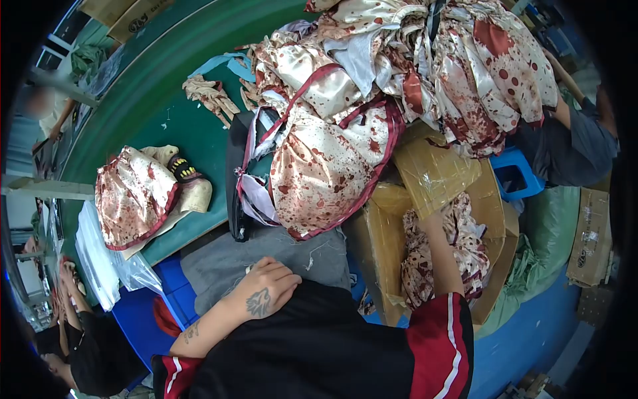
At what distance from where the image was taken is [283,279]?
0.31 meters

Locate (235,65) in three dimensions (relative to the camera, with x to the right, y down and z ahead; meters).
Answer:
(-0.171, -0.305, 0.349)

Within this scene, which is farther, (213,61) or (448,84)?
(213,61)

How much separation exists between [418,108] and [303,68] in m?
0.20

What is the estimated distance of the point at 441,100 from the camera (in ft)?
0.83

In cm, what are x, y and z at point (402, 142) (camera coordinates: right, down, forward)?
(25.3, -17.5, 52.4)

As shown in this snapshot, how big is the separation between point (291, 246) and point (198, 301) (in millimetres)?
291

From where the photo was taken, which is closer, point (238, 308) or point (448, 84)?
point (448, 84)

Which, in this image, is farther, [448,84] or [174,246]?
[174,246]

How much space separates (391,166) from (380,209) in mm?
132

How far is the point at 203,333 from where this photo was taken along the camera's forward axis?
0.26 meters

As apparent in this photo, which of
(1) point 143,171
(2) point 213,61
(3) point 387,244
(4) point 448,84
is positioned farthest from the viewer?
(3) point 387,244

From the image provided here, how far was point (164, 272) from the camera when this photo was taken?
0.47 m

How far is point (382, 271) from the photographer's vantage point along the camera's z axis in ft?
1.78

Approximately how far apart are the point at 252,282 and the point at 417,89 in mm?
413

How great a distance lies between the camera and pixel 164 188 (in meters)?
0.28

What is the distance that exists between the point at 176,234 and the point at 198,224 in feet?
0.21

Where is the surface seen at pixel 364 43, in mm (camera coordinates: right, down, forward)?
(71, -225, 214)

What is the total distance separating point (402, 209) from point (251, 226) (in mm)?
527

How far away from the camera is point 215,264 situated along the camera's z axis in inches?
17.73

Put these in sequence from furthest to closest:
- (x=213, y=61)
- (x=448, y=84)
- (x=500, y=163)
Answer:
(x=500, y=163)
(x=213, y=61)
(x=448, y=84)

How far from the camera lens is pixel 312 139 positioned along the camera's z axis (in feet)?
0.95

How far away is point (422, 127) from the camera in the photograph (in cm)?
53.8
